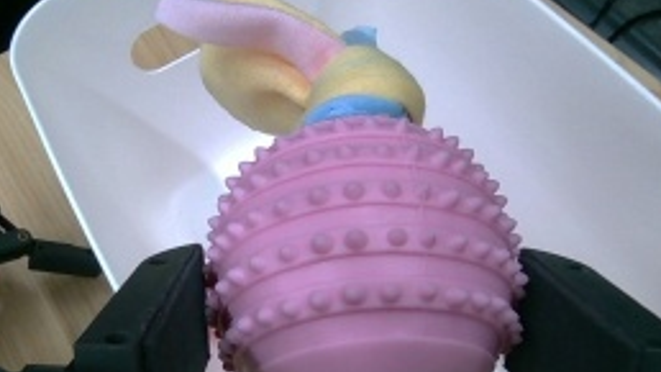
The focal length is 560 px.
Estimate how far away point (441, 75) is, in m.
0.283
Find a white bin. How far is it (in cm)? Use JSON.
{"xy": [634, 201], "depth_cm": 21.4}
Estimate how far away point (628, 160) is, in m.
0.207
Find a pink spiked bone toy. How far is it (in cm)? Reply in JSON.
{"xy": [365, 275], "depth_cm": 7.7}
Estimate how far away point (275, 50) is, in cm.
11.8
